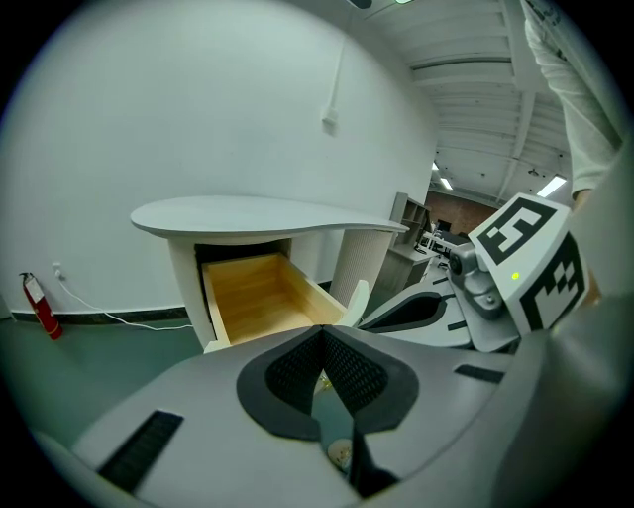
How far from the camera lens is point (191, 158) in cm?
49.7

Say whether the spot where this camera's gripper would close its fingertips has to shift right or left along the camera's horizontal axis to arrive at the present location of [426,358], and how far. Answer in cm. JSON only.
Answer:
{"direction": "right", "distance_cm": 4.0}

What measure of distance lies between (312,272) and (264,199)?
69.0 cm

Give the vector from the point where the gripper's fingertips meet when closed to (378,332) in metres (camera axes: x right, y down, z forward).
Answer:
(0.043, 0.015, 0.004)

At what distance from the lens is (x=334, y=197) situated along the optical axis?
1.029 m

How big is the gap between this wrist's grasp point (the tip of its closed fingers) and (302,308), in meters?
0.287

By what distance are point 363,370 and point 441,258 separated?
523.4 cm

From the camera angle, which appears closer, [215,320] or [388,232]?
[215,320]

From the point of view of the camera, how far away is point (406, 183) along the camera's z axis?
1473 millimetres

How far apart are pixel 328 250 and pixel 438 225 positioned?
13.490 ft

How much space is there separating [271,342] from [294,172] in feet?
2.966

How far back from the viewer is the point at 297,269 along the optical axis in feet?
1.276

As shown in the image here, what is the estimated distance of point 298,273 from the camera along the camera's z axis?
37.4cm

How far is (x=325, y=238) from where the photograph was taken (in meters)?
1.107

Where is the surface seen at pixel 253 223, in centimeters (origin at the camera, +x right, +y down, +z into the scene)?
(-11.4, -5.0, 24.4)

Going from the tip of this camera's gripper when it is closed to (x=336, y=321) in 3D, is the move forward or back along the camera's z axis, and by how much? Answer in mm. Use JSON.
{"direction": "forward", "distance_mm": 178}

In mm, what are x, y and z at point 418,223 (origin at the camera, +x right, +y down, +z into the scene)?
(1255, -366, 1670)

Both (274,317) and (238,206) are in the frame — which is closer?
(274,317)

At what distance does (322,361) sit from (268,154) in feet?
2.909

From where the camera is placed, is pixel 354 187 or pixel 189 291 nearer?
pixel 189 291

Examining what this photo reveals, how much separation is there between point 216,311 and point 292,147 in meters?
0.869

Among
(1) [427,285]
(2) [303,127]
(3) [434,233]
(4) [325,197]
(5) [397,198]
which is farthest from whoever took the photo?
(3) [434,233]

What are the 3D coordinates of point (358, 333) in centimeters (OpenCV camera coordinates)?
(2.5, 5.3, 8.9)

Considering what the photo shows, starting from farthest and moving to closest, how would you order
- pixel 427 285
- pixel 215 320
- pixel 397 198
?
pixel 397 198 → pixel 215 320 → pixel 427 285

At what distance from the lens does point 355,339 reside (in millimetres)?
79

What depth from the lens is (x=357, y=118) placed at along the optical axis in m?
0.846

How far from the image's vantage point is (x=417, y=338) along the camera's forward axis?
0.086m
